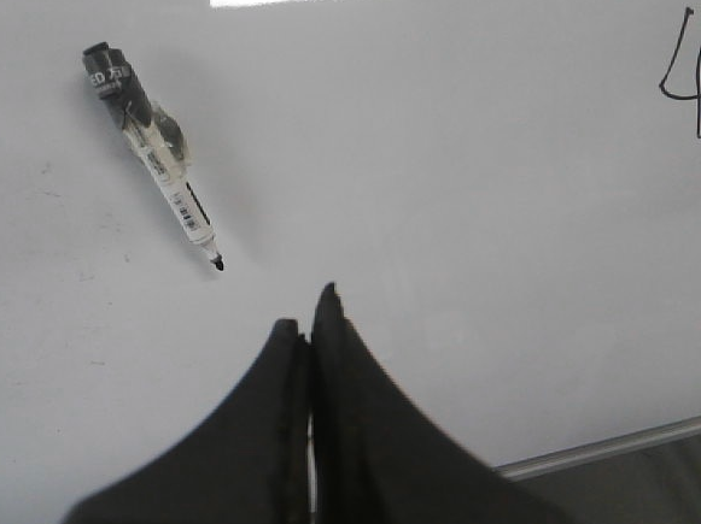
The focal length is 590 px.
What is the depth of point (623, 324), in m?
0.44
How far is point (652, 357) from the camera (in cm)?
46.1
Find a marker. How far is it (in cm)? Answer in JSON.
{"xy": [152, 133], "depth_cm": 30.3}
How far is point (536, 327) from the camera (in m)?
0.43
